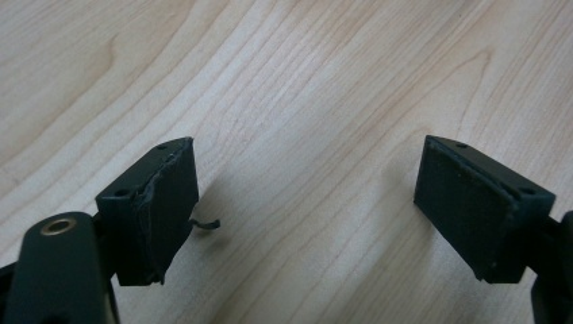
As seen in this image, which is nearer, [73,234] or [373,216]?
[73,234]

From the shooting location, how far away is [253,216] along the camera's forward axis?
102 mm

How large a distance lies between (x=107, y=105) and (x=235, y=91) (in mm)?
53

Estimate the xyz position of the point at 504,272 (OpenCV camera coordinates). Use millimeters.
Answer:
(46, 23, 61)

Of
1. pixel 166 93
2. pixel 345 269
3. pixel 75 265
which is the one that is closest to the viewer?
pixel 75 265

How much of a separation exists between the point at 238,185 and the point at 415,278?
0.066 metres

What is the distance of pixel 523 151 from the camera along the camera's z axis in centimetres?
10.7

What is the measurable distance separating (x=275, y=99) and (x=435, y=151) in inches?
2.52

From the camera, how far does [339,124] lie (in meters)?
0.113

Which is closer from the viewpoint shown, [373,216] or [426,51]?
[373,216]

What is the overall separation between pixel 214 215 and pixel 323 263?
0.133ft

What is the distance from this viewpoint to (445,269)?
0.094 metres

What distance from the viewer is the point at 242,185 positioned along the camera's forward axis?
4.16 inches

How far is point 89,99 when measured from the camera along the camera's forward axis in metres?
0.121

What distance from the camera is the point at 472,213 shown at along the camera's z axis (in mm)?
68

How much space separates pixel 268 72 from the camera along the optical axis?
0.123 meters

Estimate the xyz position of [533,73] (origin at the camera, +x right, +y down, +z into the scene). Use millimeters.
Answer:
(102, -37, 120)
